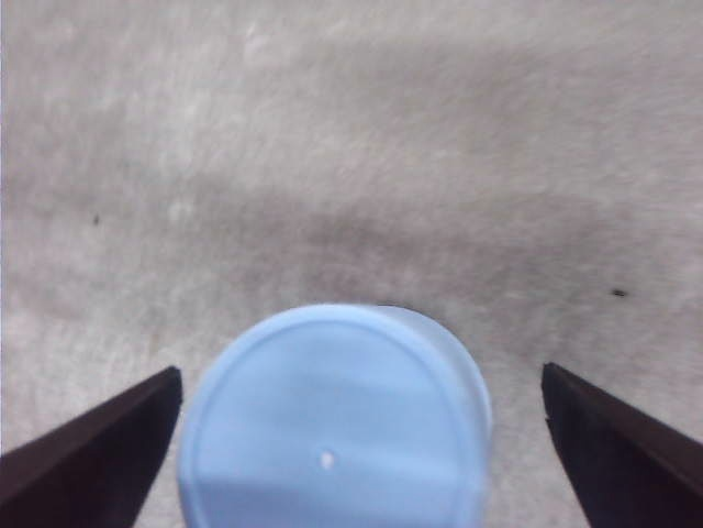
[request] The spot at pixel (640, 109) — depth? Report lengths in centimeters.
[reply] 20.5 cm
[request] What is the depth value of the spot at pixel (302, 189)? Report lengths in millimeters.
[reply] 217 mm
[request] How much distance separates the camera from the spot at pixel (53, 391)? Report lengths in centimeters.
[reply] 21.1 cm
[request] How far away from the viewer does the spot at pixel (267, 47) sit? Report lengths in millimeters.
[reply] 234 mm
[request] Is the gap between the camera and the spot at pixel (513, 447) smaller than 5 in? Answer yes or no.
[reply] no
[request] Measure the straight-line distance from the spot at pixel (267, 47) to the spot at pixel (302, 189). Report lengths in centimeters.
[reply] 7.4 cm
